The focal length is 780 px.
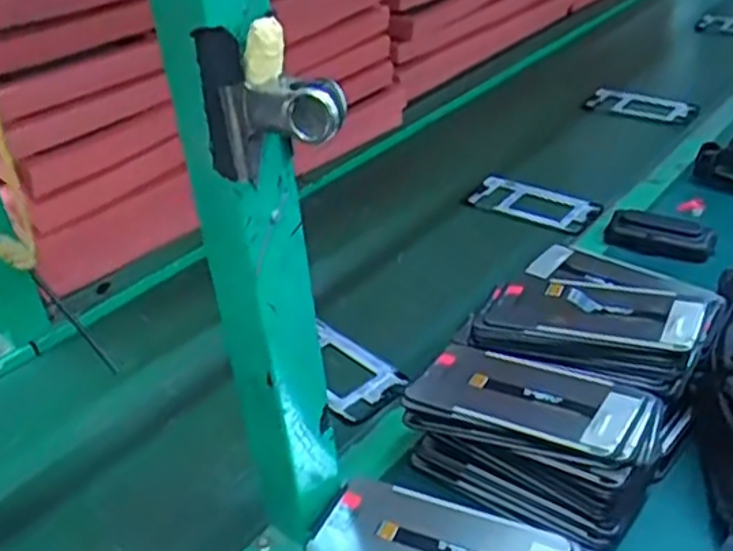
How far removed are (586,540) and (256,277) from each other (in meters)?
0.294

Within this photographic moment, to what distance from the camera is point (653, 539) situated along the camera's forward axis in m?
0.544

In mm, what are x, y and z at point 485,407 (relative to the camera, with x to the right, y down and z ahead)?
(82, 91, 537)

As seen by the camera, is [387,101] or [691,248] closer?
[691,248]

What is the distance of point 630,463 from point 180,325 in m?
0.440

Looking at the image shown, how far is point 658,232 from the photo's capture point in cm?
83.1

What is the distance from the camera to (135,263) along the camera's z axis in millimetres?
842

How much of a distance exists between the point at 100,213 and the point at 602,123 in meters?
0.812

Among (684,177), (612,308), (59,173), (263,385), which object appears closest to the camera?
(263,385)

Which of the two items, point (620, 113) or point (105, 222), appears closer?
point (105, 222)

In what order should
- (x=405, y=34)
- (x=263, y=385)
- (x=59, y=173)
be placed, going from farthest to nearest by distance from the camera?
(x=405, y=34), (x=59, y=173), (x=263, y=385)

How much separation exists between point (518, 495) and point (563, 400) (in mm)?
78

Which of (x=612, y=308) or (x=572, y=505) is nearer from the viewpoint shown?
(x=572, y=505)

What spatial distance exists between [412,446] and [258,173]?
30.4 centimetres

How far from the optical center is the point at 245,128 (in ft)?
1.204

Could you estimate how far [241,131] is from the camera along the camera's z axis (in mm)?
368

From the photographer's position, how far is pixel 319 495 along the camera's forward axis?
540 millimetres

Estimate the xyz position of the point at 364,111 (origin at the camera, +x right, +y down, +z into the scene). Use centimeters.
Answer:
(-0.3, -24.5, 115.6)

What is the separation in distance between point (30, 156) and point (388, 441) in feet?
1.429

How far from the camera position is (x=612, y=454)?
49.2 centimetres

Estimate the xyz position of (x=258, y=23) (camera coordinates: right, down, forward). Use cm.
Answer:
(-4.9, -11.3, 34.7)

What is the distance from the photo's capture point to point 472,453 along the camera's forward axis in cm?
57.8

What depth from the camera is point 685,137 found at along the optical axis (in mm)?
1248
